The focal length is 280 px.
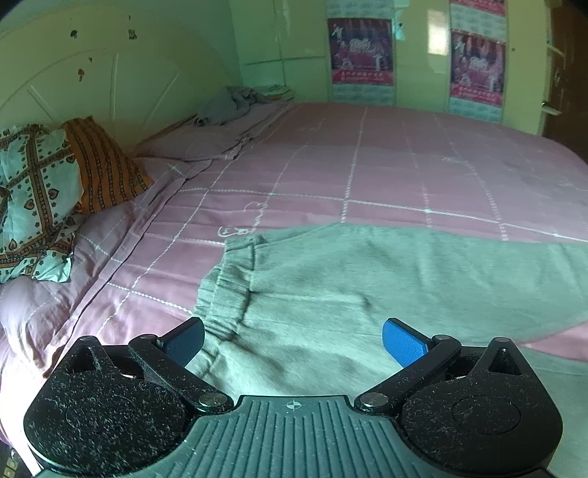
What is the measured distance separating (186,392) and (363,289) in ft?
0.91

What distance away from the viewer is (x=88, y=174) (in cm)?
43.7

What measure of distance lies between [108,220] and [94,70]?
0.66 metres

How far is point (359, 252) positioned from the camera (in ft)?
1.18

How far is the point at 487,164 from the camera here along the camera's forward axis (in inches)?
22.10

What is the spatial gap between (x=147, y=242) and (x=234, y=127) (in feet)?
2.13

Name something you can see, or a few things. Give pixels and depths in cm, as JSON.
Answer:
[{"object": "orange striped pillow", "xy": [103, 166], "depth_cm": 46.8}, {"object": "crumpled grey cloth", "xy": [232, 105], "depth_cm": 102.9}]

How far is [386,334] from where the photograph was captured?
126 mm

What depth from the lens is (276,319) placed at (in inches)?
11.73

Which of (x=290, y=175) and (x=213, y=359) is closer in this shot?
(x=213, y=359)

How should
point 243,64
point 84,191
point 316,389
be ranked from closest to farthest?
point 316,389 → point 84,191 → point 243,64

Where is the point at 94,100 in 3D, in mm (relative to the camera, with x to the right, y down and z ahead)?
(-679, -508, 638)

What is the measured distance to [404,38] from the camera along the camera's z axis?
1188 millimetres

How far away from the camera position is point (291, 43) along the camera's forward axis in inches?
55.03

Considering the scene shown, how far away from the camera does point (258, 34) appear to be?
4.496 feet

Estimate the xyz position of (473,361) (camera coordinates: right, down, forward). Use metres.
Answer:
(0.067, 0.041, 0.079)

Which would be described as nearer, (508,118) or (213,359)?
(213,359)

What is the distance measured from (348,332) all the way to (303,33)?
1.81m
